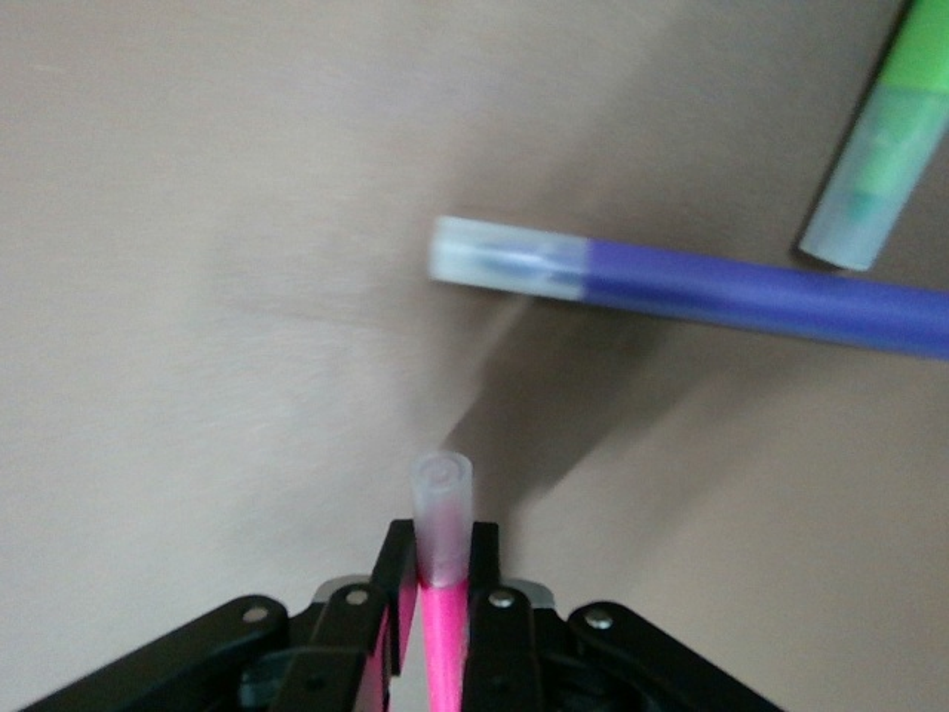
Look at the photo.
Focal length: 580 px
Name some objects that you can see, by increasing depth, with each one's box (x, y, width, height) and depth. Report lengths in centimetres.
green marker: [799, 0, 150, 270]; 11.6 cm
blue marker: [429, 217, 520, 143]; 13.5 cm

